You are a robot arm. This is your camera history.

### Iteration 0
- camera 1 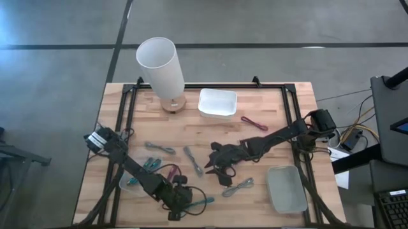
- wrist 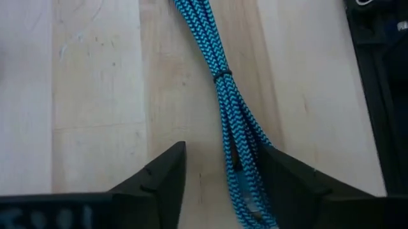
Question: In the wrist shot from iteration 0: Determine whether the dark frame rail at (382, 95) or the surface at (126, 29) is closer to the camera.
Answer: The surface at (126, 29).


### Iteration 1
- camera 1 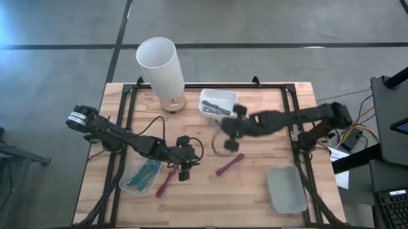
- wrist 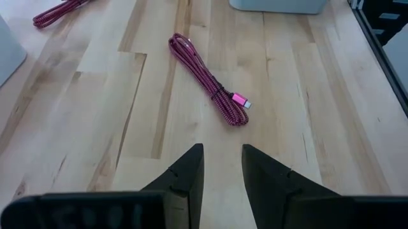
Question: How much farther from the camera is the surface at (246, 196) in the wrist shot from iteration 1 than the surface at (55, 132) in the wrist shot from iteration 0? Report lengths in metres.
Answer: 0.110 m.

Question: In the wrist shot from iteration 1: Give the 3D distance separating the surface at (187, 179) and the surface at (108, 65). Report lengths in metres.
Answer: 0.265 m.

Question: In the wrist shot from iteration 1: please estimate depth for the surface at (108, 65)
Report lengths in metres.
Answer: 0.282 m.

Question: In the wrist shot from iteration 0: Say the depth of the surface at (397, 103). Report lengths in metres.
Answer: 0.133 m.

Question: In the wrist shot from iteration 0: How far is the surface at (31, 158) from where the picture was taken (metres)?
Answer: 0.096 m.

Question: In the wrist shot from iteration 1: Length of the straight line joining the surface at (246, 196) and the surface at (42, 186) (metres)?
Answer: 0.201 m.

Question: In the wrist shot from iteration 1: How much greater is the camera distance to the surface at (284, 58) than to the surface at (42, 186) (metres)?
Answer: 0.116 m.

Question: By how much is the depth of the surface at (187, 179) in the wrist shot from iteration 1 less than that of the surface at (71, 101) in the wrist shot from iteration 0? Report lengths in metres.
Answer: 0.036 m.

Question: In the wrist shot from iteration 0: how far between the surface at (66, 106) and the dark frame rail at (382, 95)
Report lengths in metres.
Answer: 0.190 m.

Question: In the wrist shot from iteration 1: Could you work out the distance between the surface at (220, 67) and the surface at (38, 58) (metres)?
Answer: 0.251 m.

